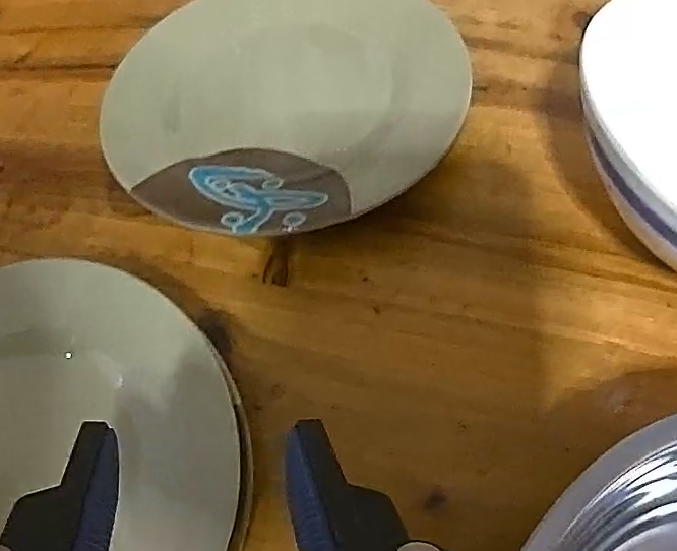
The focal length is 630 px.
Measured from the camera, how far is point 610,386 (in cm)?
18.3

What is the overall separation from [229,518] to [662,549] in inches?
4.89

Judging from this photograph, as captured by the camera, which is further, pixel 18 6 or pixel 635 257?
pixel 18 6

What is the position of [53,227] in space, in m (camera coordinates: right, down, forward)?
(-0.116, -0.020, 0.236)

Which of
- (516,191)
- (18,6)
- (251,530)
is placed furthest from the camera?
(18,6)

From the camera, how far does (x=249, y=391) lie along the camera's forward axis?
194 millimetres

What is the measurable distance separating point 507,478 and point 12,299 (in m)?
0.175

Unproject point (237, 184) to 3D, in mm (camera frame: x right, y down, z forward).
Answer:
(-35, -32, 217)

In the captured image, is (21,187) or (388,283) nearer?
(388,283)

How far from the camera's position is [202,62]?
0.257 metres

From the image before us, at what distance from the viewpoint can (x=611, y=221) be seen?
21.1 centimetres

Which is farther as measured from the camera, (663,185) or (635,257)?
(635,257)

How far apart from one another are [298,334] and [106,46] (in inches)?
7.66

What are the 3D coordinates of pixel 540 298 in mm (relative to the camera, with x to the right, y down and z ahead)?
(68, 7, 200)

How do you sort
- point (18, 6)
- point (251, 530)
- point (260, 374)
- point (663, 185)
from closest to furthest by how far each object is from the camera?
point (663, 185) < point (251, 530) < point (260, 374) < point (18, 6)

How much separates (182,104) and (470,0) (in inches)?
5.76

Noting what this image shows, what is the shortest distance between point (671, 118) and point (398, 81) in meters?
0.111

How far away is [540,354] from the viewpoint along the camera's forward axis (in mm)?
191

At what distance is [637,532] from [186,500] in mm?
127

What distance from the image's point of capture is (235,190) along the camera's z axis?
21.4 cm

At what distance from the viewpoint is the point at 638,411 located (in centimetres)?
17.8

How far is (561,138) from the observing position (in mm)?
230

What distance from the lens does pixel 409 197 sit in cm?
22.4
